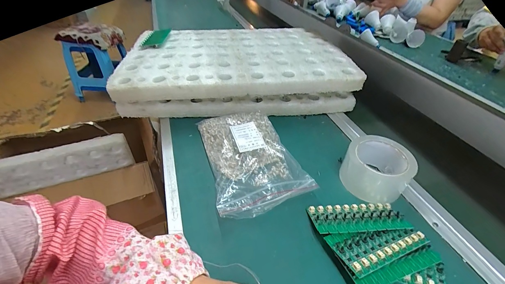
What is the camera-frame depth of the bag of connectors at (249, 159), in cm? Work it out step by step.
Edges: (238, 113), (263, 213)
True span across the view ≈ 19.0 cm
Span in pixels = √((263 - 238)² + (213 - 113)²) = 103 px
Focal length ≈ 230 px
Distance = focal length × true span / span in pixels = 230 × 19.0 / 103 = 42.4 cm
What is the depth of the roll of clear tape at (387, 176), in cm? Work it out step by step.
Edges: (339, 169), (418, 169)
True span across the view ≈ 13.6 cm
Span in pixels = 418 - 339 = 79 px
Distance = focal length × true span / span in pixels = 230 × 13.6 / 79 = 39.6 cm
